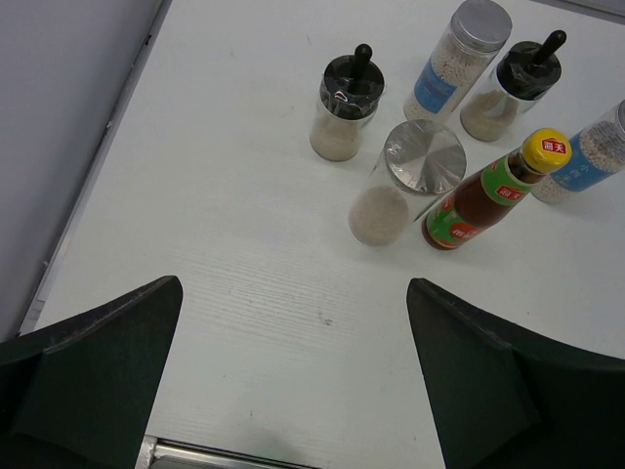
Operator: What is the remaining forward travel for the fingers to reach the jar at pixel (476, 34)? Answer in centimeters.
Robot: 29 centimeters
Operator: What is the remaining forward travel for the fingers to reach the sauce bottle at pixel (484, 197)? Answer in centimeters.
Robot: 16 centimeters
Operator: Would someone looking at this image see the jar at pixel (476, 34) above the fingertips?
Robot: yes
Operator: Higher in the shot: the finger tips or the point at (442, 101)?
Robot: the point at (442, 101)
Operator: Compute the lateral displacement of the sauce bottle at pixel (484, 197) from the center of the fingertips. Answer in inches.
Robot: 6 inches to the right
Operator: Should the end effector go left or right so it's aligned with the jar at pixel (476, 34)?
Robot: right
